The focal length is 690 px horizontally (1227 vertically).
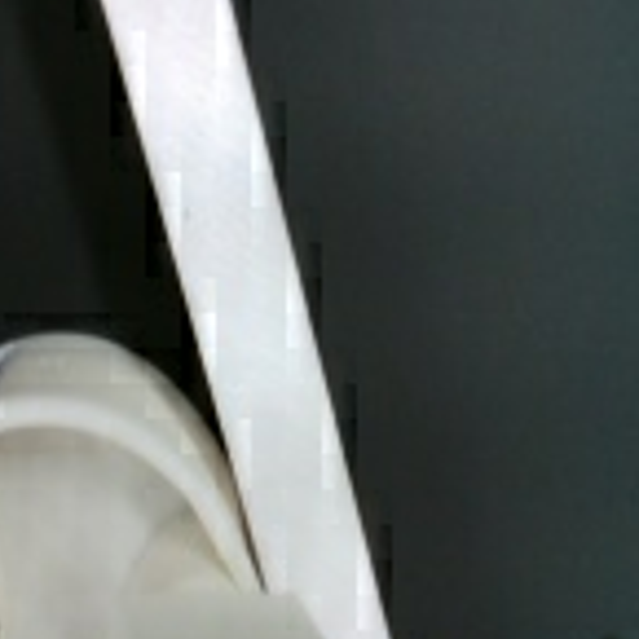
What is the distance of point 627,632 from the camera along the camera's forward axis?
0.196m

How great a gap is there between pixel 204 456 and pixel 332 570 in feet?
0.100

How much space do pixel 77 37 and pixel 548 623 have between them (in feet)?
0.473

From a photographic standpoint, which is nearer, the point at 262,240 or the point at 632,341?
the point at 262,240

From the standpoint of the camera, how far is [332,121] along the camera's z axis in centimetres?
16.1

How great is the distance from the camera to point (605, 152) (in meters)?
0.178

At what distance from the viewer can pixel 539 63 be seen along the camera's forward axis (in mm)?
171

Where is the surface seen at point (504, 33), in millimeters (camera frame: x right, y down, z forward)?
(43, -38, 168)

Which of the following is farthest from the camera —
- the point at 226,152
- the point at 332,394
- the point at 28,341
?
the point at 332,394

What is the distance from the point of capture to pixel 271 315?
0.132m

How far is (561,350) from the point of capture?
0.181 m

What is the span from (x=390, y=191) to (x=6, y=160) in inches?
3.39

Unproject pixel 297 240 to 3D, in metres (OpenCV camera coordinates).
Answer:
(-0.005, -0.010, 0.162)

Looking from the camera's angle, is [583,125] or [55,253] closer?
[55,253]

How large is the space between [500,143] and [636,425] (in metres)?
0.058

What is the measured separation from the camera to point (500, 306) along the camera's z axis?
176mm

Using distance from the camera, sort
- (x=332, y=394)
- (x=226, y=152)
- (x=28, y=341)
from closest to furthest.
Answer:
(x=226, y=152) < (x=28, y=341) < (x=332, y=394)

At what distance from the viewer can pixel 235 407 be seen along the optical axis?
13.3cm

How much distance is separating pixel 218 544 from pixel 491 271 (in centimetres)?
7.9

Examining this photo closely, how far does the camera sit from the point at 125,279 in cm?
15.3

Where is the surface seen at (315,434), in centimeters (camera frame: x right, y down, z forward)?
(-0.1, 1.3, 13.7)

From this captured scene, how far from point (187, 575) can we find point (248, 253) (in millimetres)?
41

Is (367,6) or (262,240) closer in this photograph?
(262,240)
